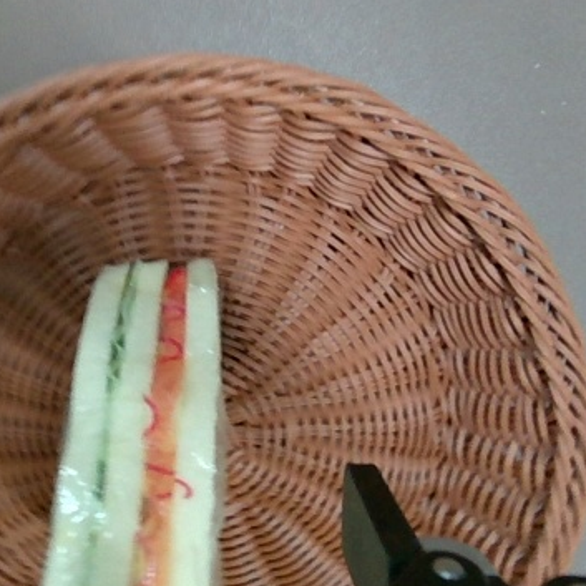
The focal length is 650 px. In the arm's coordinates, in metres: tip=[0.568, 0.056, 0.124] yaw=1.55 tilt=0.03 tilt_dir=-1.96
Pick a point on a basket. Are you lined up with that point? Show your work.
Basket: pixel (385, 209)
Where the gripper would land: (173, 402)
Offset right in the picture: about 0.079 m
Offset up in the picture: about 0.060 m
Picture right, in the arm's axes = (cos(yaw), sin(yaw)) = (cos(1.55), sin(1.55)) = (0.021, 1.000)
Picture up, in the arm's axes = (-sin(yaw), cos(yaw)) = (-1.000, 0.021)
Move = offset right * picture right + offset up * picture up = 0.079 * (0.021, 1.000) + 0.060 * (-1.000, 0.021) = (-0.058, 0.080) m
Goal = tip + move = (0.568, 0.056) + (-0.058, 0.080) = (0.510, 0.136) m
Length of the move = sqrt((-0.058)^2 + 0.080^2) = 0.099 m
Lined up (within 0.02 m)? 0.099 >= 0.02, so no
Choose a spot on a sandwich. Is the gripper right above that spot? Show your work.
Sandwich: pixel (145, 427)
Where the gripper would land: (173, 402)
Offset right in the picture: about -0.010 m
Offset up in the picture: about -0.008 m
Picture right, in the arm's axes = (cos(yaw), sin(yaw)) = (cos(1.55), sin(1.55)) = (0.021, 1.000)
Picture up, in the arm's axes = (-sin(yaw), cos(yaw)) = (-1.000, 0.021)
Move = offset right * picture right + offset up * picture up = -0.010 * (0.021, 1.000) + (-0.008) * (-1.000, 0.021) = (0.008, -0.010) m
Goal = tip + move = (0.568, 0.056) + (0.008, -0.010) = (0.576, 0.046) m
Length of the move = sqrt(0.008^2 + (-0.010)^2) = 0.013 m
Lined up (within 0.02 m)? 0.013 < 0.02, so yes
